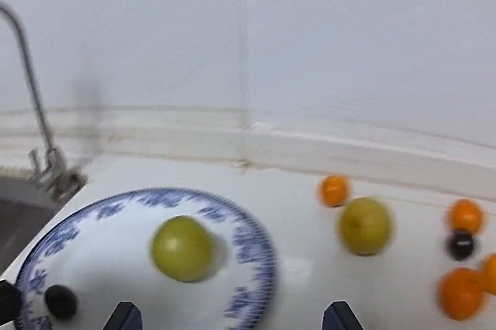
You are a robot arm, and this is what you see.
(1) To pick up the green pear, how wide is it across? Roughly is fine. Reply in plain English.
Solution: The green pear: about 50 mm.
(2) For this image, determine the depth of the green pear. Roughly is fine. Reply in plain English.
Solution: I'd estimate 252 mm.
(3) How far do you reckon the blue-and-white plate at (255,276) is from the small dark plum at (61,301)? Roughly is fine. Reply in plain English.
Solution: Somewhere around 149 mm.
